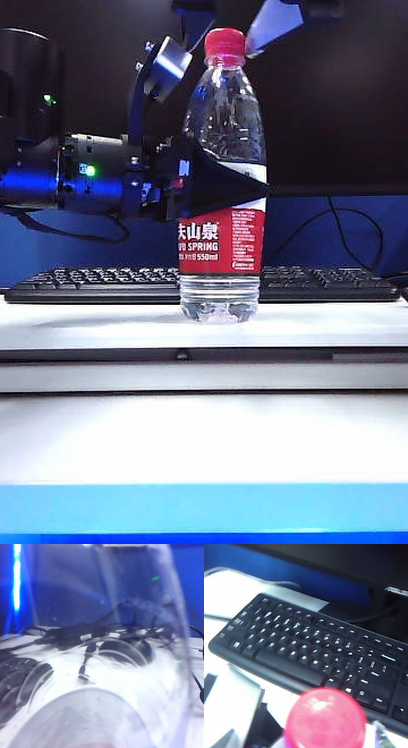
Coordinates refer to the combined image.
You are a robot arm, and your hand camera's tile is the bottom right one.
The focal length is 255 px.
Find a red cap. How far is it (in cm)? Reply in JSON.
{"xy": [325, 725], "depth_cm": 8.9}
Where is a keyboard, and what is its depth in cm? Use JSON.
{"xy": [372, 666], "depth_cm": 39.2}
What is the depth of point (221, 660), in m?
0.401
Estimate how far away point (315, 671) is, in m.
0.380
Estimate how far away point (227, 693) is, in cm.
12.1
